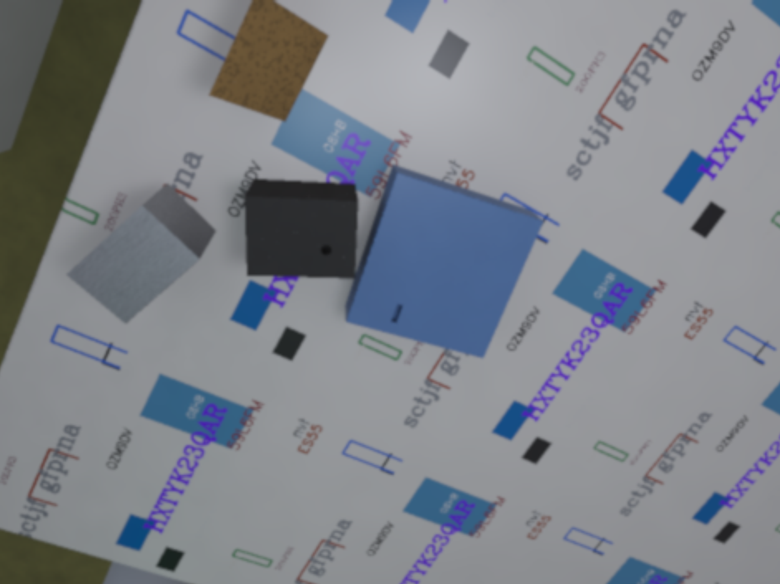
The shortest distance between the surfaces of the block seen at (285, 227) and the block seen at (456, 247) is 0.7 cm.
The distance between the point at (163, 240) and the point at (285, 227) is 7.8 cm.
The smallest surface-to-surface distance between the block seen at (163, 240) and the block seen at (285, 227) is 2.8 cm.
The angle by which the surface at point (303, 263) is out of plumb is 90 degrees.
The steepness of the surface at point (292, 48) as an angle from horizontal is 54 degrees.
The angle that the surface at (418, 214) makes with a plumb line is 90 degrees.
